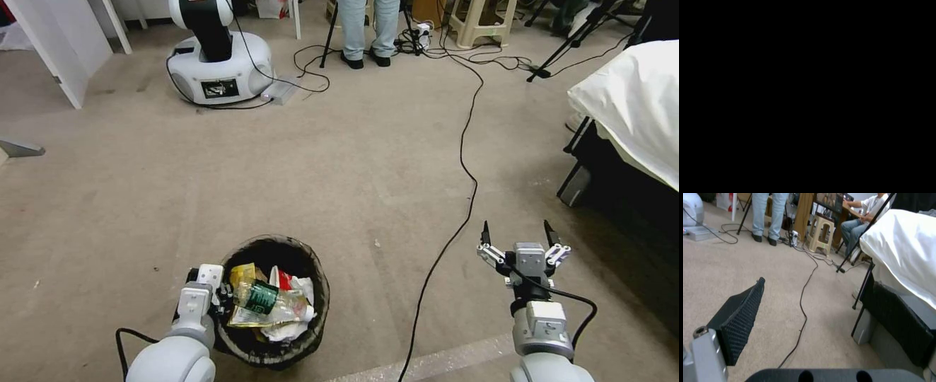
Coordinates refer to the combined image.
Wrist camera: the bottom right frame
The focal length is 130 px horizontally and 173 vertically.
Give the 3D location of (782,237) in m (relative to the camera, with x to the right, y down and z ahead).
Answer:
(-0.428, -0.578, 1.956)

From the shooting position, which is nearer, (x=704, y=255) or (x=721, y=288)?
(x=721, y=288)

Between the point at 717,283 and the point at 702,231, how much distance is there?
2.150 ft

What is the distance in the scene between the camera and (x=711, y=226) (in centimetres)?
141.6

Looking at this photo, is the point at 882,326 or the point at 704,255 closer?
the point at 882,326

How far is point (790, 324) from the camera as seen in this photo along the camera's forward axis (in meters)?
0.700

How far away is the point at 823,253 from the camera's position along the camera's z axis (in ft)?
7.227

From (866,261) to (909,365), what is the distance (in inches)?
104.06

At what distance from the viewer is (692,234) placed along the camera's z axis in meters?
1.033

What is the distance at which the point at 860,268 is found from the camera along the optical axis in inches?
92.72

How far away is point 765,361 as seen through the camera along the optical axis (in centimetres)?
49.8

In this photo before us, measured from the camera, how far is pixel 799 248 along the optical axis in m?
1.934

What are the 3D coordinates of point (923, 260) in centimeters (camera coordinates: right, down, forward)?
(35.8, -6.4, 40.3)

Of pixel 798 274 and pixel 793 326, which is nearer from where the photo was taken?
pixel 793 326

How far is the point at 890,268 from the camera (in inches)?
18.92

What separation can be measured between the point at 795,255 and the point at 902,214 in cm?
128.4

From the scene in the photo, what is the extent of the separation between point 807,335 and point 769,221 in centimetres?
235.0
